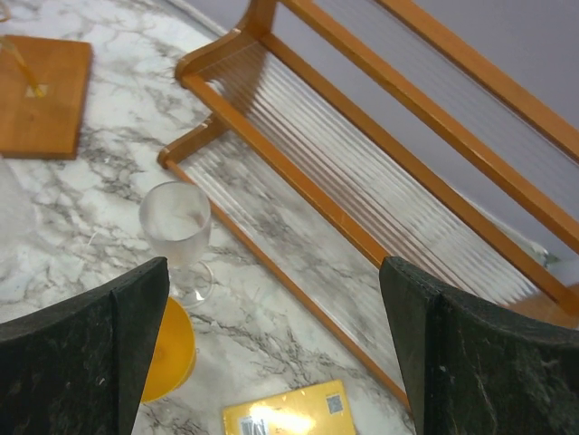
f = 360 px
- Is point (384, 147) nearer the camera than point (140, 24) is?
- yes
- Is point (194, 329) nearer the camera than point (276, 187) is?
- yes
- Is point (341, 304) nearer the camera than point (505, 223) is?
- yes
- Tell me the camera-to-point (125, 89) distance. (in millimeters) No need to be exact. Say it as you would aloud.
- five hundred sixty-seven millimetres
